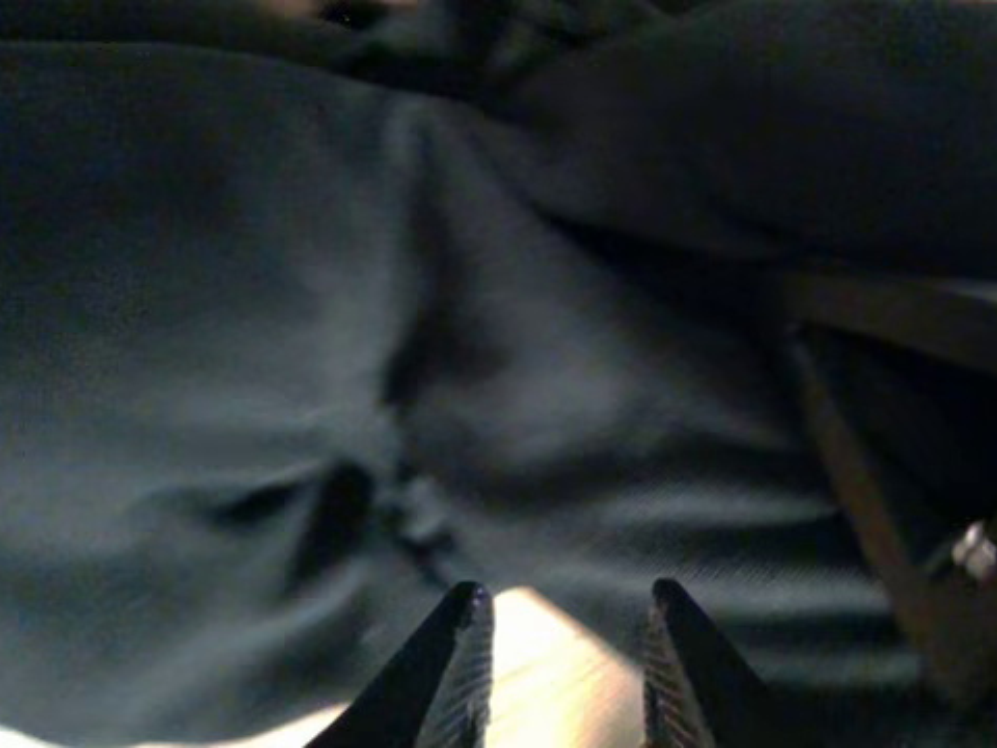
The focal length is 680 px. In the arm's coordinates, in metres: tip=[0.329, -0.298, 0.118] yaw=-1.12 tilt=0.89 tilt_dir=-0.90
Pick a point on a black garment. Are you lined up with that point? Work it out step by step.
Black garment: pixel (285, 312)
Where the gripper would land if it went straight down: (188, 419)
Error right in the picture ≈ 0.024 m
Error up in the picture ≈ 0.025 m
Picture right, in the arm's axes = (cos(yaw), sin(yaw)) = (cos(-1.12), sin(-1.12)) = (0.436, -0.900)
Picture up, in the arm's axes = (-sin(yaw), cos(yaw)) = (0.900, 0.436)
Move = error right * picture right + error up * picture up = 0.024 * (0.436, -0.900) + 0.025 * (0.900, 0.436) = (0.033, -0.011) m
New position = tip + move = (0.329, -0.298) + (0.033, -0.011) = (0.362, -0.309) m
Length of the move = sqrt(0.033^2 + (-0.011)^2) = 0.035 m
Lined up (within 0.02 m)? 0.035 >= 0.02, so no
